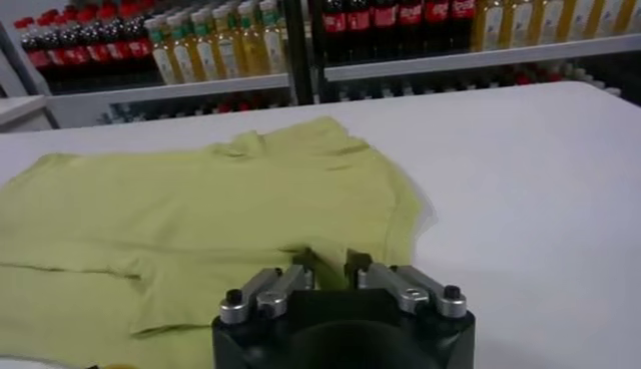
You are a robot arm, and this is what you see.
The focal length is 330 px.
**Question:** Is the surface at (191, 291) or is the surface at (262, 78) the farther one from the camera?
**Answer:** surface at (262, 78)

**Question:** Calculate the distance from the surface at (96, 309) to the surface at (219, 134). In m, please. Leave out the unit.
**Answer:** 0.301

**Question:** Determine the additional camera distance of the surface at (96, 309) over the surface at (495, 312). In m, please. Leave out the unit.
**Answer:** 0.040

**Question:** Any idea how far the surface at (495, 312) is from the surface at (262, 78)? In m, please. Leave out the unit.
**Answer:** 0.953

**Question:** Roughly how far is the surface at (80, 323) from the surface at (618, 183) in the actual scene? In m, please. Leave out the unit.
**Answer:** 0.468

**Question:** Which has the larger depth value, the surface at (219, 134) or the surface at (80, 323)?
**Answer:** surface at (219, 134)

